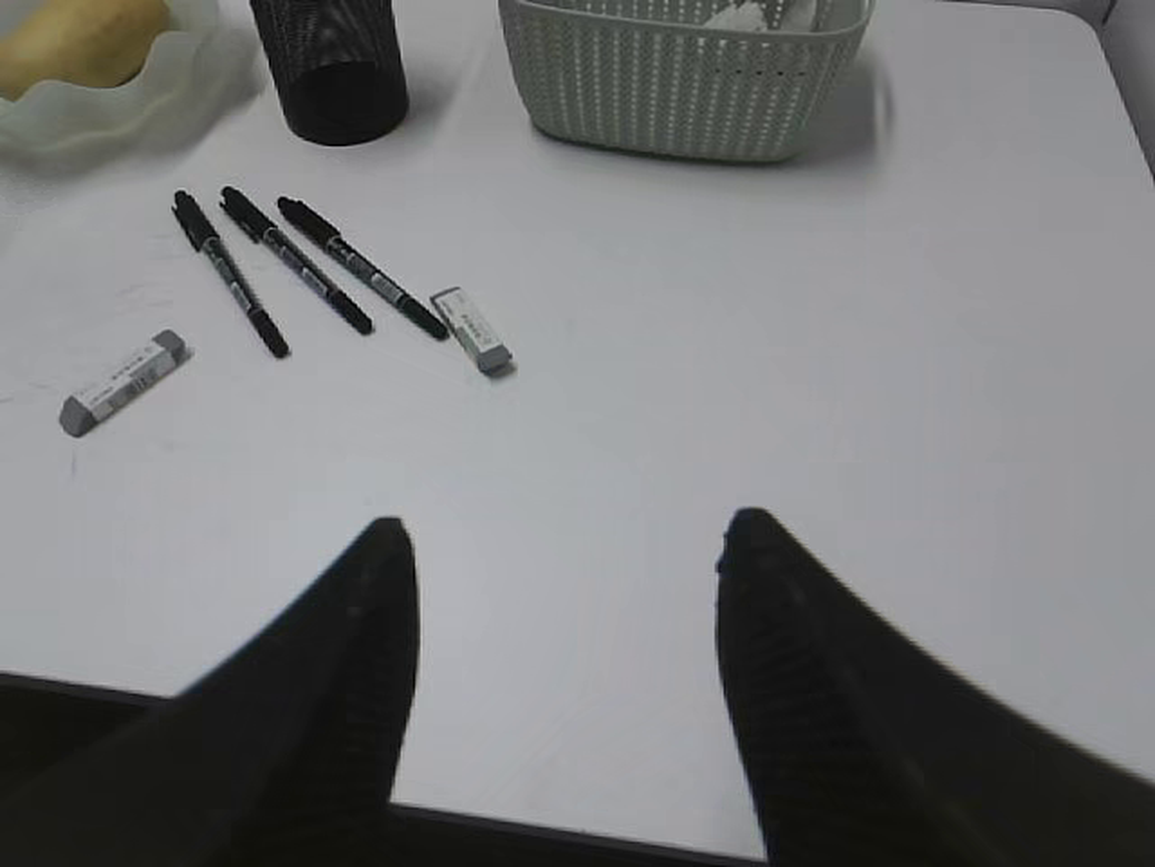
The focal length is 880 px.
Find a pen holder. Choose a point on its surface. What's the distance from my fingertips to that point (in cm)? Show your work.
Where the fingertips would meet: at (572, 586), depth ≈ 12.1 cm
Pen holder: at (329, 62), depth ≈ 47.6 cm
Forward = object depth − fingertip depth = 47.6 − 12.1 = 35.5 cm
Right of the fingertips ≈ -13.3 cm
Down from the fingertips ≈ -20.6 cm
Straight-line distance = √(forward² + right² + down²) = √(35.5² + (-13.3)² + (-20.6)²) = 43.1 cm
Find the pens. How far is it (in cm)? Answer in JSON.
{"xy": [298, 270], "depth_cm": 44.5}
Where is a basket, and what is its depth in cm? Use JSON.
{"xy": [677, 74], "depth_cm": 45.5}
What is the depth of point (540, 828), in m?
0.300
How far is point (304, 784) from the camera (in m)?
0.074
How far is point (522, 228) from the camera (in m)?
0.472
